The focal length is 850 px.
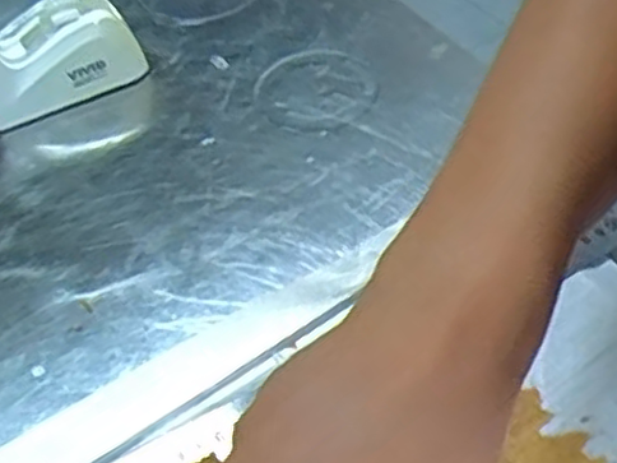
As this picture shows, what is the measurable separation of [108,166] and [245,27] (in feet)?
0.549

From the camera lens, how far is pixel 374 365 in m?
0.264

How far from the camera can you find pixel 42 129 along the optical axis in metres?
0.595

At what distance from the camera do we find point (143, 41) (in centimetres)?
63.0

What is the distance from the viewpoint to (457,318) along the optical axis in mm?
260

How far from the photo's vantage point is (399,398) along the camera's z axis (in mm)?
257

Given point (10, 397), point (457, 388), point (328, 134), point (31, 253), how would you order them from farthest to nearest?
point (328, 134), point (31, 253), point (10, 397), point (457, 388)

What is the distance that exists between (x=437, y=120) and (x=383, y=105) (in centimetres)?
4.4

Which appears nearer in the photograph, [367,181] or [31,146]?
[367,181]

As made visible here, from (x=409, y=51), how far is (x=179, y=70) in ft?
0.558

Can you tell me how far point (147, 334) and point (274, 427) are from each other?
215mm

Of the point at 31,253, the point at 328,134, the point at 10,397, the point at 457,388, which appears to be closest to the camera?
the point at 457,388

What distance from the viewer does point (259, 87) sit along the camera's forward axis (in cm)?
59.7

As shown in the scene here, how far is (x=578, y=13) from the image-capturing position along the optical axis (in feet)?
1.048

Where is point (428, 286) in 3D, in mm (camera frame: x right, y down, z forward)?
(38, 17, 270)

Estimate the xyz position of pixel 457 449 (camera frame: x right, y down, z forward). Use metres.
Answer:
(0.044, 0.064, 0.253)

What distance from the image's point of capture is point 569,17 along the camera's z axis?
0.320 metres

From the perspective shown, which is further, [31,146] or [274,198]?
[31,146]

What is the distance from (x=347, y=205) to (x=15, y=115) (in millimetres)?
245

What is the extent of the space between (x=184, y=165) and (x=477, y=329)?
13.13 inches

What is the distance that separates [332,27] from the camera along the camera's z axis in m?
0.647

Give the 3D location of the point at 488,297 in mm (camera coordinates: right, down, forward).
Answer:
(55, 20, 260)

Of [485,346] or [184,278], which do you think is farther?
[184,278]
